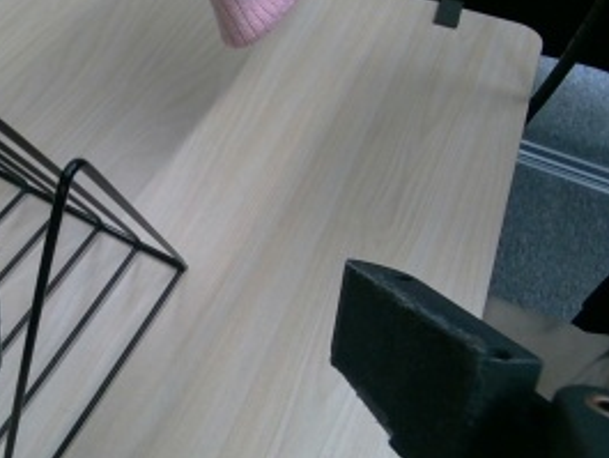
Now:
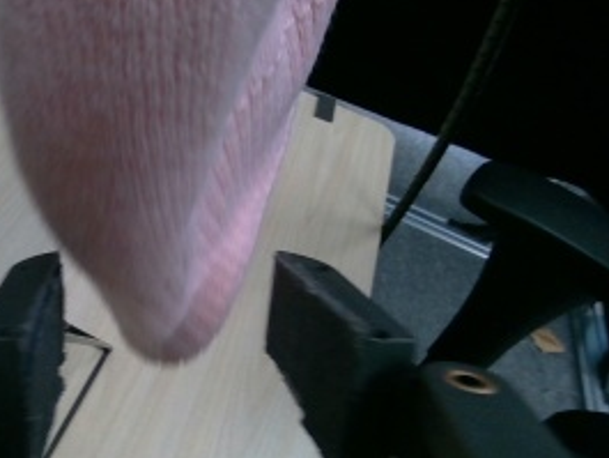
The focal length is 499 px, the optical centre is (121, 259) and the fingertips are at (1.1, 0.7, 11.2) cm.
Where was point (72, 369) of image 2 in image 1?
[138, 294]
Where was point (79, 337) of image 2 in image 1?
[150, 255]
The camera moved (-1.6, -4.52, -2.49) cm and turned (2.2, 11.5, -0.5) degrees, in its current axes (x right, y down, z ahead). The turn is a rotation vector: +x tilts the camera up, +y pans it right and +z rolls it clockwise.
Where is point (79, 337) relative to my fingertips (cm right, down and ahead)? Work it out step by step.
Same point in image 1: (150, 255)
Lens distortion: small
Without the rotation = (150, 255) rotated by (-2.2, -11.5, 0.5) degrees = (49, 274)
Disparity in y = 274 − 337 = -63 px
Pixels from centre = 274 − 259 = 15 px
Depth = (focal length × move down − pixels from centre × move ahead) ÷ disparity = (499 × (-4.52) − 15 × (-2.49)) ÷ (-63) = (-2255.48 − (-37.35)) ÷ (-63) = -2218.13 ÷ (-63) = 35.2 cm
Right of the camera = (x − centre x) × depth ÷ focal length = (79 − 121) × 35.2 ÷ 499 = -3.0 cm
Down from the camera = (y − centre y) × depth ÷ focal length = (337 − 259) × 35.2 ÷ 499 = 5.5 cm
Offset = (right, down, depth) − fingertips = (-3.0, 5.5, 35.2) − (1.1, 0.7, 11.2) = (-4.1, 4.8, 24.0) cm
Between the fingers? no
